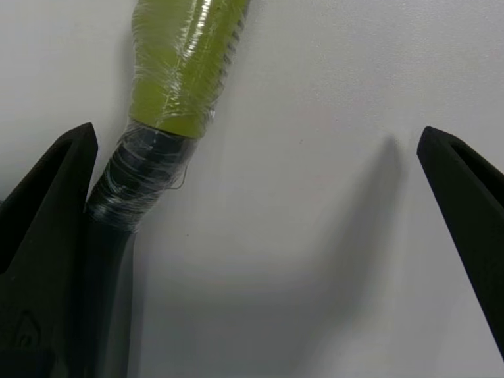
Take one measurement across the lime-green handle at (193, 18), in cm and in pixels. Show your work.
Physical span ~ 2.7 cm
Endpoints: (137, 4), (239, 31)
Span in the image = sqrt((239 - 137)**2 + (31 - 4)**2) = 106 px
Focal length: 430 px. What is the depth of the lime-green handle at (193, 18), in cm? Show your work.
Distance = focal length * physical span / span in the image = 430 * 2.7 / 106 = 11.0 cm
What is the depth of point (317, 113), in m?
0.141
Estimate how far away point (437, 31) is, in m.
0.133
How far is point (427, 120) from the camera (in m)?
0.139
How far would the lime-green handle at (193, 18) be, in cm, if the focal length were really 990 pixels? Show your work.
Distance = focal length * physical span / span in the image = 990 * 2.7 / 106 = 25.2 cm
